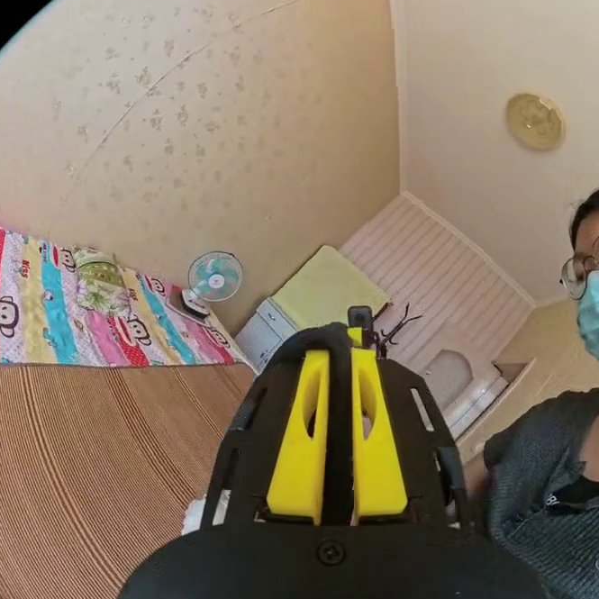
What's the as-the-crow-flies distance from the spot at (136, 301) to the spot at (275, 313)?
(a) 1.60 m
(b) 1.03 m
(a) 1.60 m

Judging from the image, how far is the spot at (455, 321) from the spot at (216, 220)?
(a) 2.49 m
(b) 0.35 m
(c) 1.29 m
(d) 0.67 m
(a) 2.49 m

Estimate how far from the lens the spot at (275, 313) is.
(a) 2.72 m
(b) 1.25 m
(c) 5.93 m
(a) 2.72 m

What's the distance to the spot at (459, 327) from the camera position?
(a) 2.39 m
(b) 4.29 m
(a) 2.39 m

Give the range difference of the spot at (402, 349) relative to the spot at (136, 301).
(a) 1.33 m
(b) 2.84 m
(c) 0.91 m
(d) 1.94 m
(a) 1.33 m

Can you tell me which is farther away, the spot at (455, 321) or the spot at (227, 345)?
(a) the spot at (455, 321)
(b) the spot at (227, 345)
(a) the spot at (455, 321)

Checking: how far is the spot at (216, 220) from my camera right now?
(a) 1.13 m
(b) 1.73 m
(b) 1.73 m

